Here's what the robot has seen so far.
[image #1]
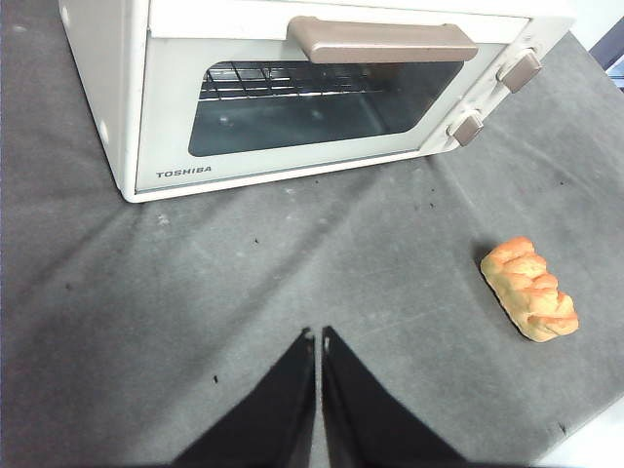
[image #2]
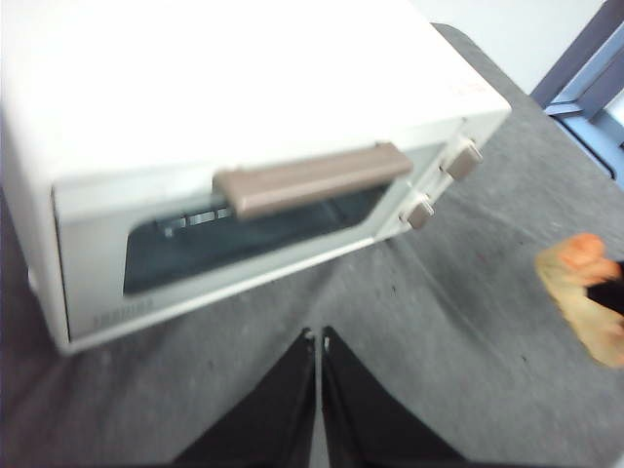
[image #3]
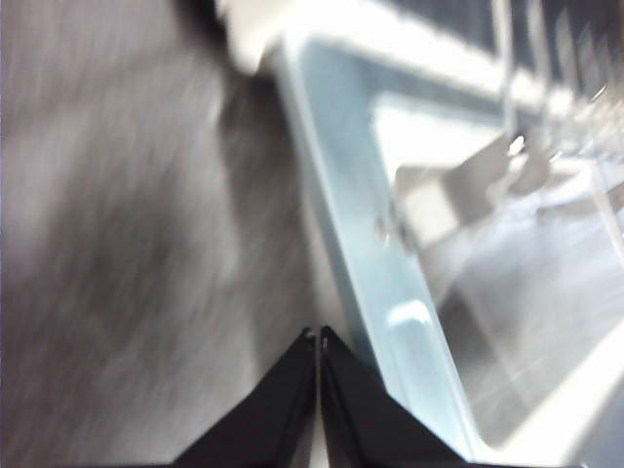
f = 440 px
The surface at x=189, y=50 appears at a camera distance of 15.1 cm.
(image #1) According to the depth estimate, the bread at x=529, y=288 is 42.7 cm from the camera.
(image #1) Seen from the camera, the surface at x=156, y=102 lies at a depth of 25.8 cm.
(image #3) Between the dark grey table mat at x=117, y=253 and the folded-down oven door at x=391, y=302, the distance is 9.6 cm.
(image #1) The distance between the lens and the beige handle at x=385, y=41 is 26.1 cm.
